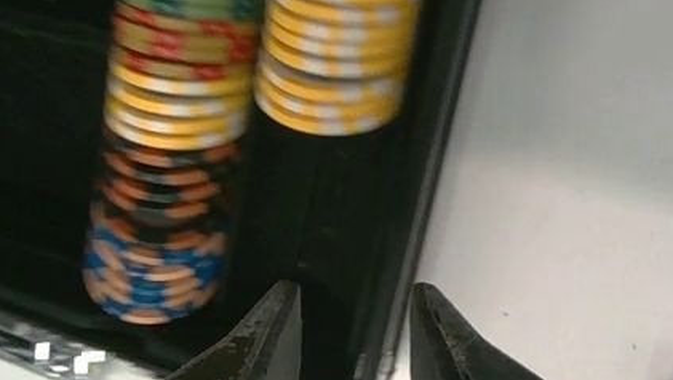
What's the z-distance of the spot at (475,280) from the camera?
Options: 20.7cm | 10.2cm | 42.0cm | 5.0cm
20.7cm
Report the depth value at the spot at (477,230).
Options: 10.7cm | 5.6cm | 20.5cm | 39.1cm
20.5cm
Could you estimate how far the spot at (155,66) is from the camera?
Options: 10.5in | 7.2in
7.2in
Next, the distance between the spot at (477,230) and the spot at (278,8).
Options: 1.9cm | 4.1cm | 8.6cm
8.6cm
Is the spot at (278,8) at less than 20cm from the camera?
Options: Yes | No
Yes
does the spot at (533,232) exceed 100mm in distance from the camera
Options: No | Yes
Yes
